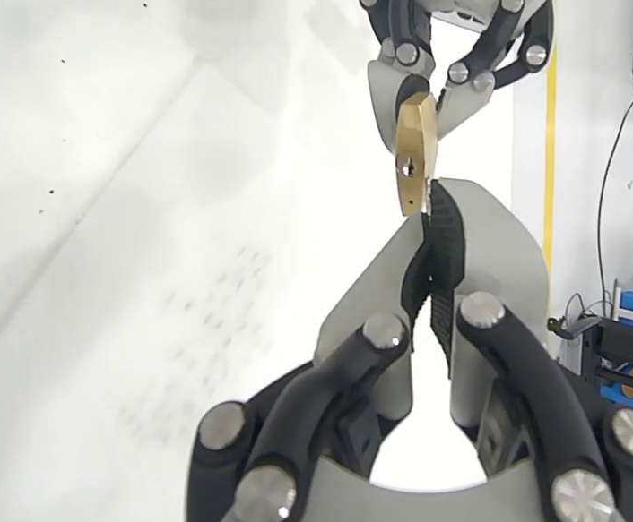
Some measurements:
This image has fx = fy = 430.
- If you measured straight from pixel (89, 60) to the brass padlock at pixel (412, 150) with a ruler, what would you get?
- roughly 8.4 inches
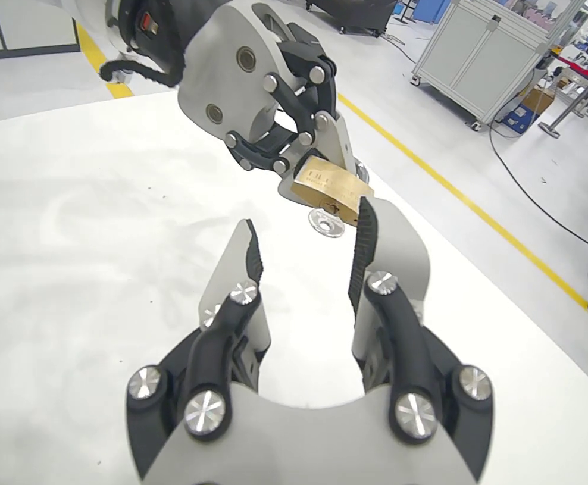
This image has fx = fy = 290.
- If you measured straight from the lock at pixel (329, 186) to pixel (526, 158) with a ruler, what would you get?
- roughly 133.6 inches
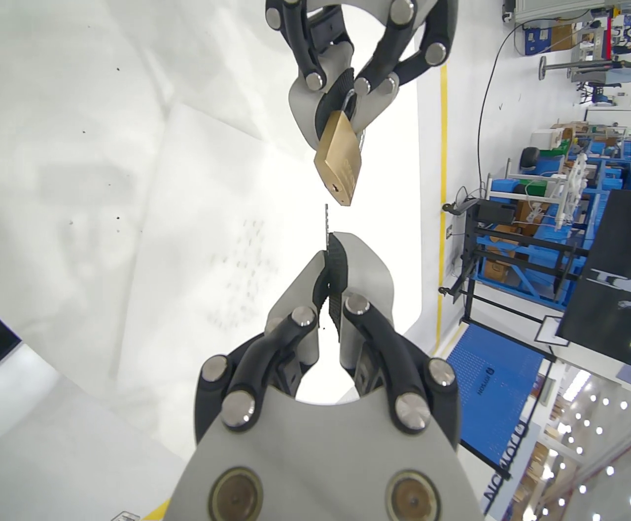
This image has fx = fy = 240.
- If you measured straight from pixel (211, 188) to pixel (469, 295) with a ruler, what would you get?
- roughly 127.5 inches
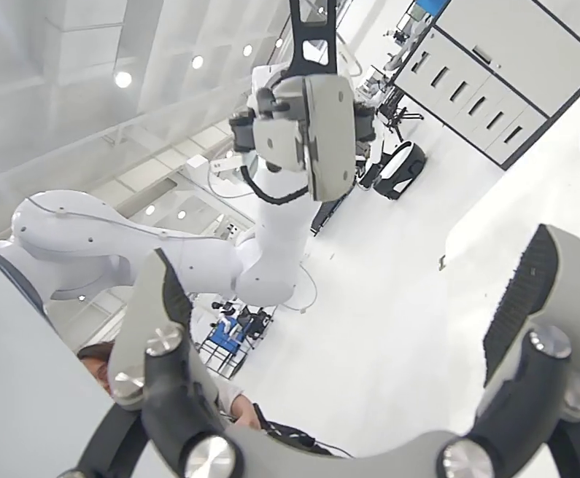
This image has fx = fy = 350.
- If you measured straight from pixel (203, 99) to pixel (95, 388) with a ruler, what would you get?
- roughly 232.5 inches
